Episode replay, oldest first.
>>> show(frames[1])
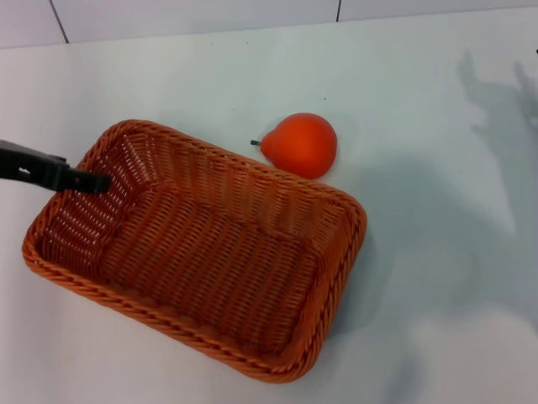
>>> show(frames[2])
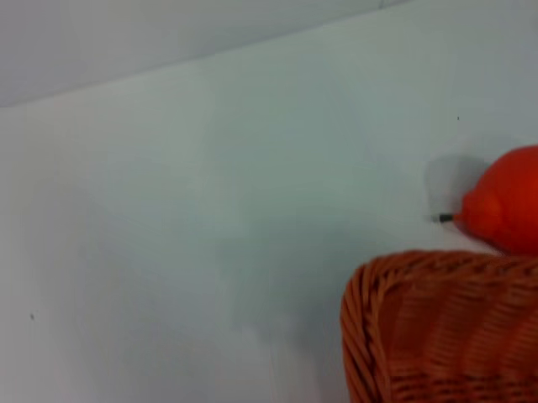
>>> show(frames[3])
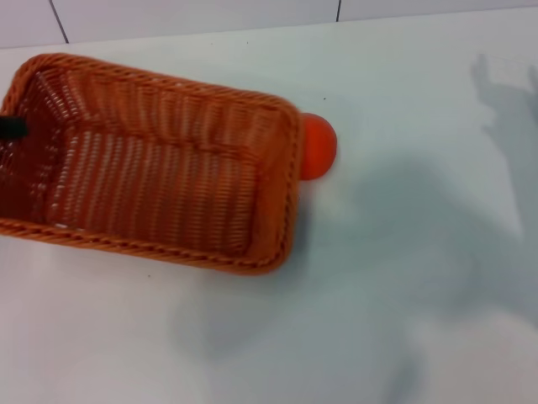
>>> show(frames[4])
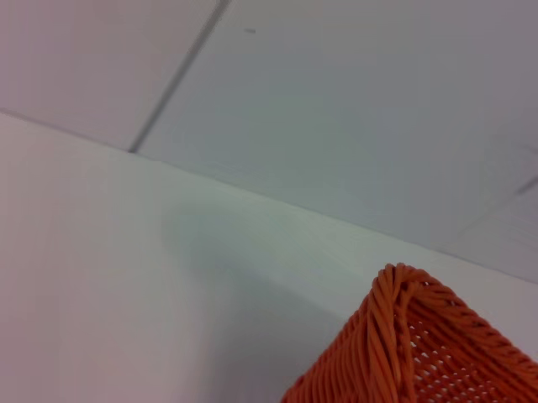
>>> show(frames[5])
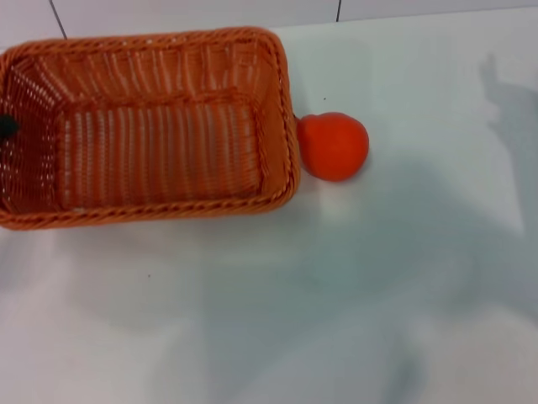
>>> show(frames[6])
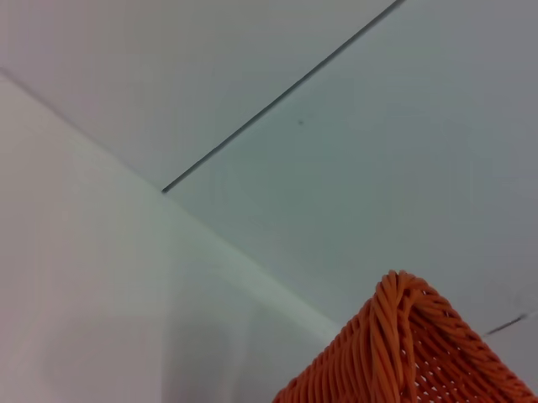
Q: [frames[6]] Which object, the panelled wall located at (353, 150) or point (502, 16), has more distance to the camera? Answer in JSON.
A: {"value": "panelled wall located at (353, 150)"}
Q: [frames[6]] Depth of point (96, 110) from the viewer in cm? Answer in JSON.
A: {"value_cm": 39.2}
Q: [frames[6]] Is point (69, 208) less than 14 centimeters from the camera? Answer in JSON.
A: {"value": false}
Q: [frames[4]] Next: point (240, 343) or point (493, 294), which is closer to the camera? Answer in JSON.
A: {"value": "point (240, 343)"}
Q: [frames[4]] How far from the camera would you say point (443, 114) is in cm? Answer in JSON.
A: {"value_cm": 45.4}
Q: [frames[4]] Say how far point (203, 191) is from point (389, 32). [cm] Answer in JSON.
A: {"value_cm": 19.8}
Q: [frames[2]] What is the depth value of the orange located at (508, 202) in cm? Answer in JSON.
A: {"value_cm": 34.1}
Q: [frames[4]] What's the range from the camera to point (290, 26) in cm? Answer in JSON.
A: {"value_cm": 36.4}
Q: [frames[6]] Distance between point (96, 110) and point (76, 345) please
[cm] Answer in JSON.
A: {"value_cm": 19.0}
